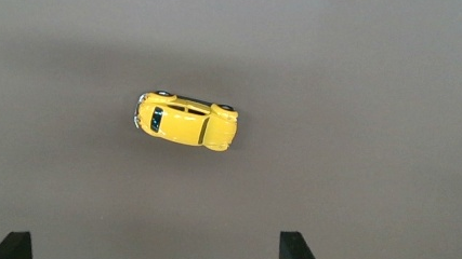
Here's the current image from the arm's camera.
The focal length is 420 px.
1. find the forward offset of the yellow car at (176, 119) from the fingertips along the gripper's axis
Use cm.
26.1cm.
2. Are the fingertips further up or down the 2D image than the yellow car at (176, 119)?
Down.
